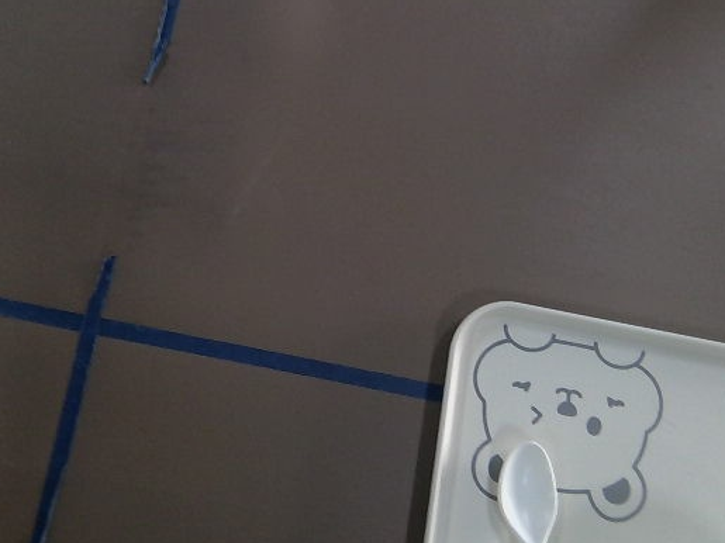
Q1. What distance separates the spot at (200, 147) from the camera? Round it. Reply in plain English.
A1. The spot at (200, 147) lies at roughly 39 cm from the camera.

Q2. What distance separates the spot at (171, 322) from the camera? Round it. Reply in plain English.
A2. The spot at (171, 322) lies at roughly 37 cm from the camera.

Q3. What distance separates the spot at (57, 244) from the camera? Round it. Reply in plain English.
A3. The spot at (57, 244) lies at roughly 37 cm from the camera.

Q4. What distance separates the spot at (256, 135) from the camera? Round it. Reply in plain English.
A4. The spot at (256, 135) lies at roughly 39 cm from the camera.

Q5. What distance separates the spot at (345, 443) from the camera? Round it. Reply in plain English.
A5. The spot at (345, 443) lies at roughly 37 cm from the camera.

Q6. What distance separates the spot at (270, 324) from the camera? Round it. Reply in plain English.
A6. The spot at (270, 324) lies at roughly 38 cm from the camera.

